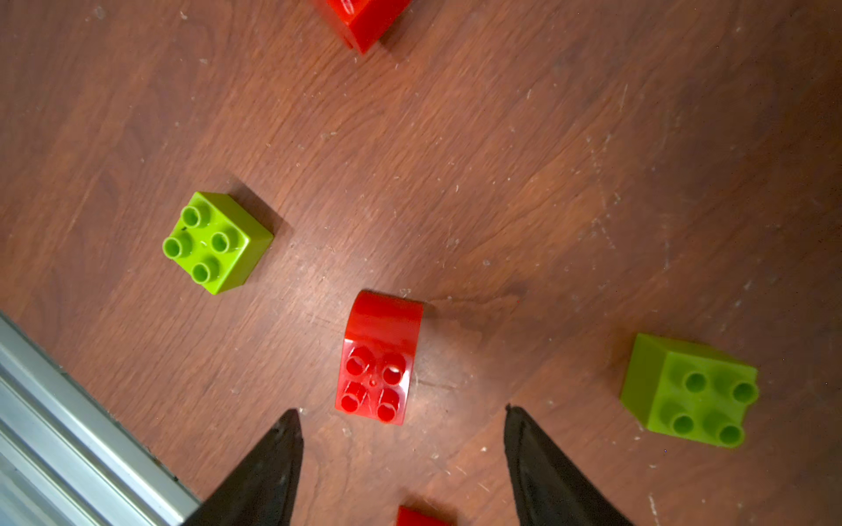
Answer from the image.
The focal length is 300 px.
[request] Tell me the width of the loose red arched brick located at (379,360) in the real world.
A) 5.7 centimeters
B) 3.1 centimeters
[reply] B
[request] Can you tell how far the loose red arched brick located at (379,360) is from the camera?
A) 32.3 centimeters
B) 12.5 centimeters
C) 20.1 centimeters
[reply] B
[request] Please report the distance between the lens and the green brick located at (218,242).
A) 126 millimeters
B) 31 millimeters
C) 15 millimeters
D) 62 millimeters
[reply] A
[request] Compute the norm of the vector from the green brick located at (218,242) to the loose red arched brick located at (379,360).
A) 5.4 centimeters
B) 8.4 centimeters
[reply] B
